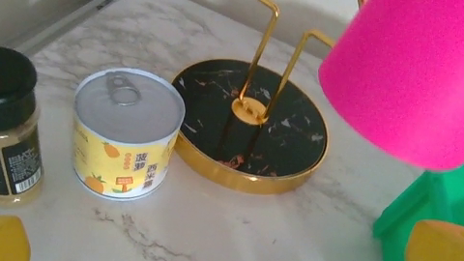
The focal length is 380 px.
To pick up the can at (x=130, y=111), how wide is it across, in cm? 6.8 cm
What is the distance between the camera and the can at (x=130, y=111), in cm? 25.4 cm
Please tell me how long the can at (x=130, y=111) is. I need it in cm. 9.5 cm
